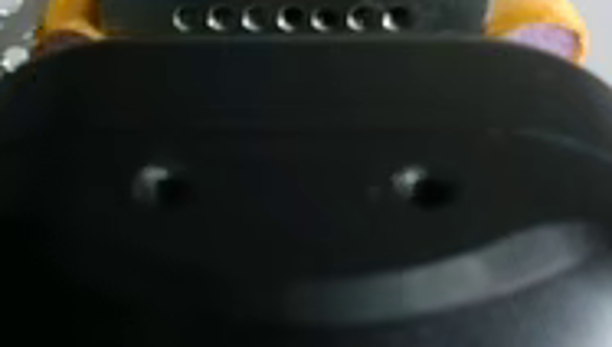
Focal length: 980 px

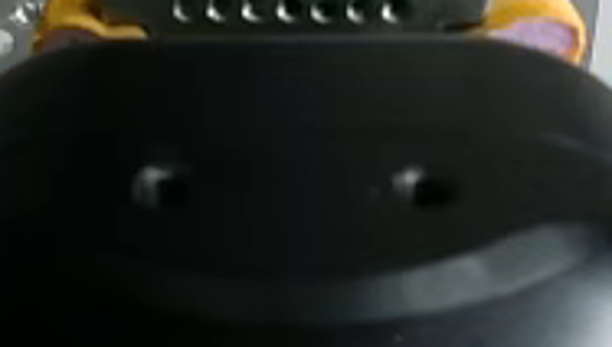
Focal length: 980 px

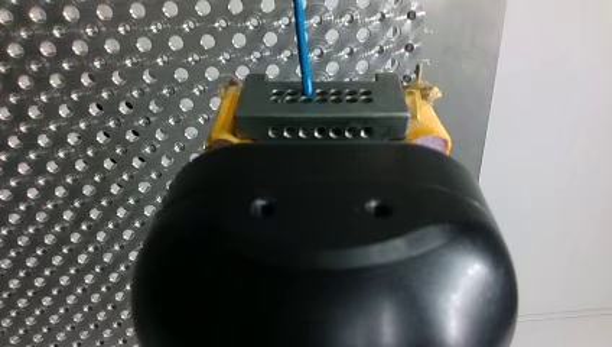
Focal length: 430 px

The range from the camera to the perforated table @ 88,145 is 305 mm.
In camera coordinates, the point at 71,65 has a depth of 281 mm.
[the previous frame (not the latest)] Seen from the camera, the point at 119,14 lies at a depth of 117 mm.
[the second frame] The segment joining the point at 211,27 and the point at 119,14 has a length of 11 mm.
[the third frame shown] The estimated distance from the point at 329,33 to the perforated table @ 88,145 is 184 mm.
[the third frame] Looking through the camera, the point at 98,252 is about 345 mm away.
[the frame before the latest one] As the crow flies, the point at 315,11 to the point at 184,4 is 16 mm.
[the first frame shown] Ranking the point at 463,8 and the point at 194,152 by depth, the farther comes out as the point at 463,8.
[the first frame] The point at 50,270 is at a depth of 74 mm.
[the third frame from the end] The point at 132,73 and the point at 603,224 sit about 44 mm from each other.
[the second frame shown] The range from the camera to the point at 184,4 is 116 mm.
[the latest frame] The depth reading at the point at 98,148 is 306 mm.
